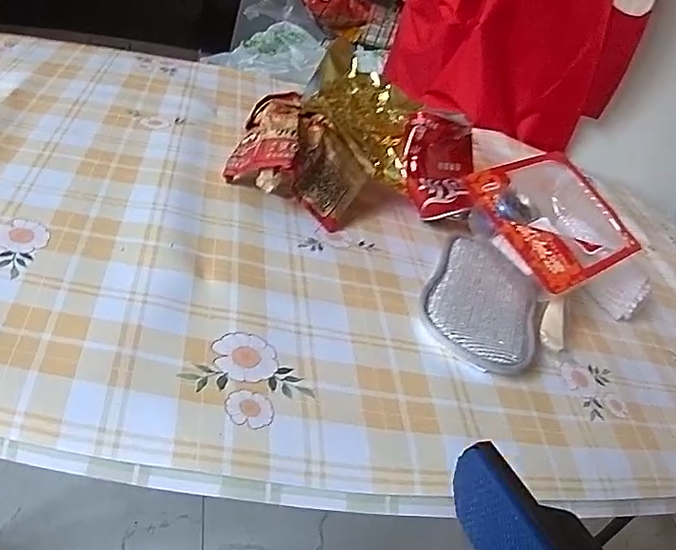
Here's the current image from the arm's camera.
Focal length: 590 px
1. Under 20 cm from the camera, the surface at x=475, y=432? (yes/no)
No
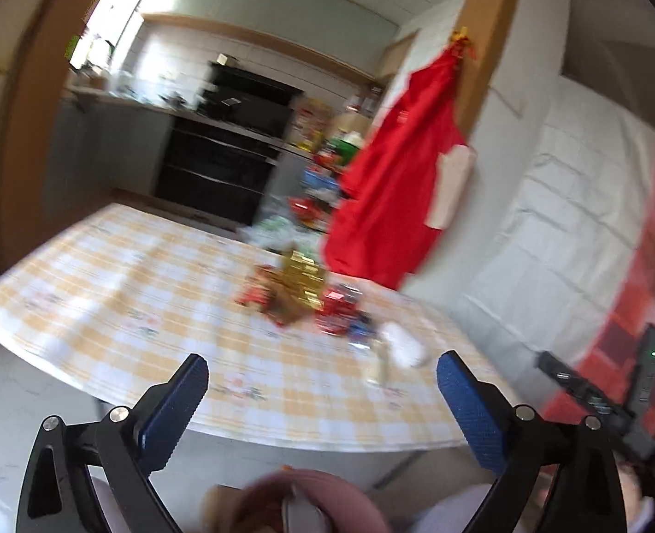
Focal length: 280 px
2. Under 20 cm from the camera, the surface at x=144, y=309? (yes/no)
No
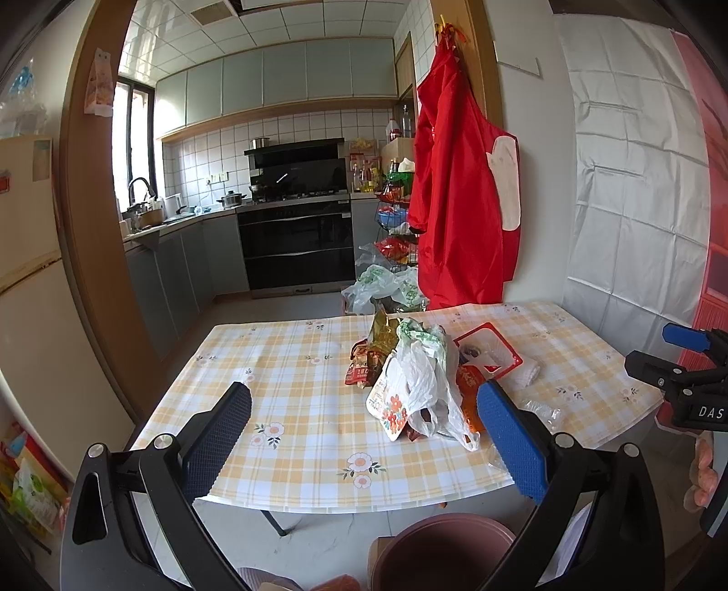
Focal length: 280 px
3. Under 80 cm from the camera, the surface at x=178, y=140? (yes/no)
No
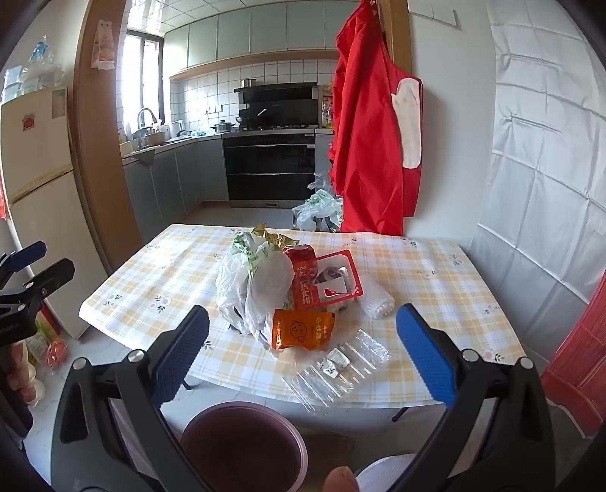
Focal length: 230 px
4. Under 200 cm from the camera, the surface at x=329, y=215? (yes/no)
Yes
